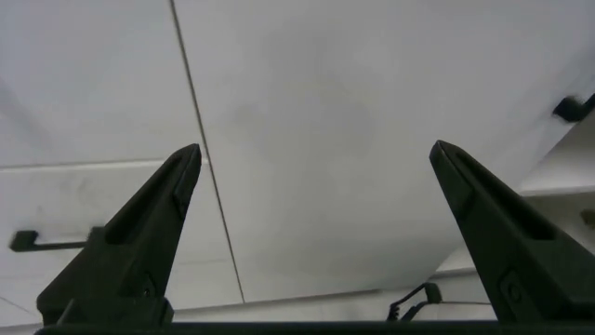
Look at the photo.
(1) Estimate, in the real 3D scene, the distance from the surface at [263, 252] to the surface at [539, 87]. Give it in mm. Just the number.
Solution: 388
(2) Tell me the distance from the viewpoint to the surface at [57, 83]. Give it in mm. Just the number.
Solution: 227
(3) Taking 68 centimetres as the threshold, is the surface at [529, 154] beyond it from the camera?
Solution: No.
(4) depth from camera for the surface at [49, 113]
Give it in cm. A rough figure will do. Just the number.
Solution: 25
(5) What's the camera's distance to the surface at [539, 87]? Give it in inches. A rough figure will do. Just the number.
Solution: 11
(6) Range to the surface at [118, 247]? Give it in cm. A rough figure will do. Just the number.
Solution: 8
